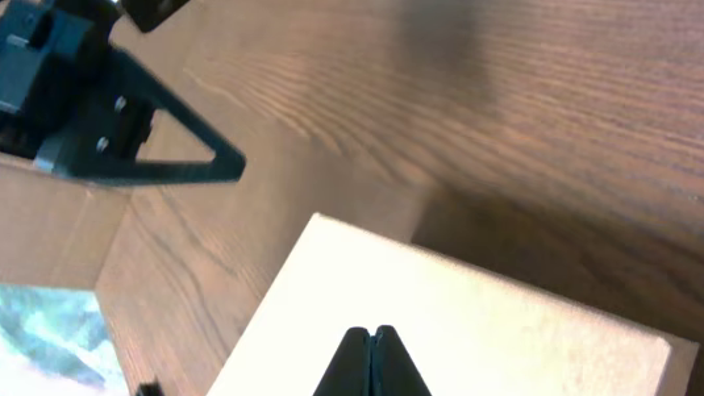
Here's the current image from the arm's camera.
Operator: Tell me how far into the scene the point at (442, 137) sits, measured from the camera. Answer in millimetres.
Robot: 337 millimetres.
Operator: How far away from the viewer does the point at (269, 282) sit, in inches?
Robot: 17.8 inches.
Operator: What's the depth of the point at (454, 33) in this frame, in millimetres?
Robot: 354 millimetres.
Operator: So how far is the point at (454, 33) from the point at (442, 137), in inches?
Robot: 3.6 inches.
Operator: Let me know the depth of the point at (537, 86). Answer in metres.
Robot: 0.291 metres.
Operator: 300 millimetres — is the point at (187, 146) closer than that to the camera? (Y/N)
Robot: N.
